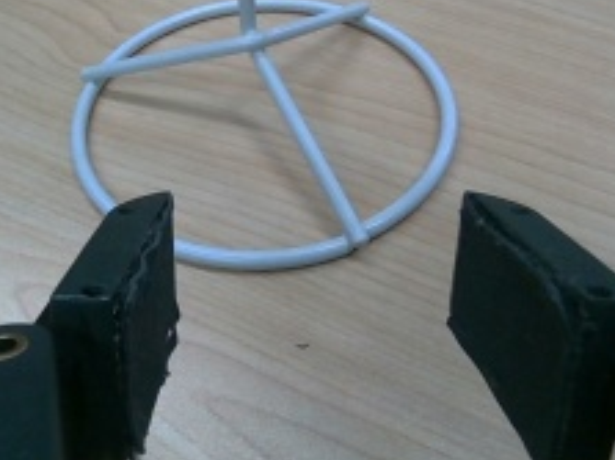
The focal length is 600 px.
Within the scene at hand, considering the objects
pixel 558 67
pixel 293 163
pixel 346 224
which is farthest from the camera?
pixel 558 67

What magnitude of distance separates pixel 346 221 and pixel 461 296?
2.79 inches

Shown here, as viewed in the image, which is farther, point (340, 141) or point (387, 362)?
point (340, 141)

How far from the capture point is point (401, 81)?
22.2 centimetres

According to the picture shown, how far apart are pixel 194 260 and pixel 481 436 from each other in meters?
0.087

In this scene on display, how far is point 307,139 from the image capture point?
0.182m

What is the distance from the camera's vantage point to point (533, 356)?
0.274 feet

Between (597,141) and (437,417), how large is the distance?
0.113 m

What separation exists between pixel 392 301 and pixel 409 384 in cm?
2.3

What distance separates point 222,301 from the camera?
0.166 metres

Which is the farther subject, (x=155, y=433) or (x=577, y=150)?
(x=577, y=150)

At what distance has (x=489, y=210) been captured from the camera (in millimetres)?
97

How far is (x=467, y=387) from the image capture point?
154mm

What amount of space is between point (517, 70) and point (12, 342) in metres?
0.207

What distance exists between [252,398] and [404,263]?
0.058 m

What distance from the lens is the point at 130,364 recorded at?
74 mm

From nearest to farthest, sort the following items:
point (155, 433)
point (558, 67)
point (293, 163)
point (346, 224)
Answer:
point (155, 433)
point (346, 224)
point (293, 163)
point (558, 67)

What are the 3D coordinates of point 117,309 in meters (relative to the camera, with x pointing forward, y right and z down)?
(0.071, -0.023, 0.010)

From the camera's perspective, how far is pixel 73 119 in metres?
0.203

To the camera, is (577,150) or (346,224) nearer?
(346,224)

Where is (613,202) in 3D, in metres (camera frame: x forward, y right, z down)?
(0.189, 0.093, -0.009)

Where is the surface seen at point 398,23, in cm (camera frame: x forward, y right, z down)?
(24.4, 3.7, -8.5)

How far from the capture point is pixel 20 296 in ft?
0.546
